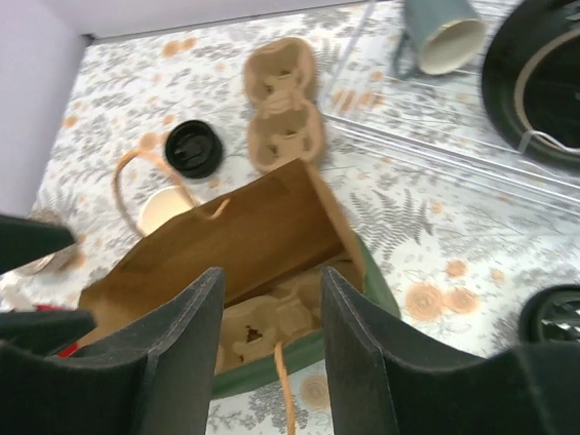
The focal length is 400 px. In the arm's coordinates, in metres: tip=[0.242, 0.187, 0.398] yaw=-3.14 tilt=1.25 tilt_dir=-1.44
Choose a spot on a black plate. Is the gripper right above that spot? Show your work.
Black plate: at (542, 73)
Going straight down, the gripper lands at: (391, 343)
Gap right in the image ≈ 0.180 m
Gap up in the image ≈ 0.239 m
Image right, in the arm's axes = (cos(yaw), sin(yaw)) = (cos(-3.14), sin(-3.14)) = (-1.000, -0.002)
Image up, in the arm's axes = (-sin(yaw), cos(yaw)) = (0.002, -1.000)
Move = gap right · image right + gap up · image up = 0.180 · (-1.000, -0.002) + 0.239 · (0.002, -1.000) = (-0.180, -0.239) m
New position = tip + move = (0.242, 0.187) + (-0.180, -0.239) = (0.062, -0.052) m
Length of the move = √((-0.180)² + (-0.239)²) = 0.299 m
Lined up (within 0.02 m)? 0.299 ≥ 0.02, so no
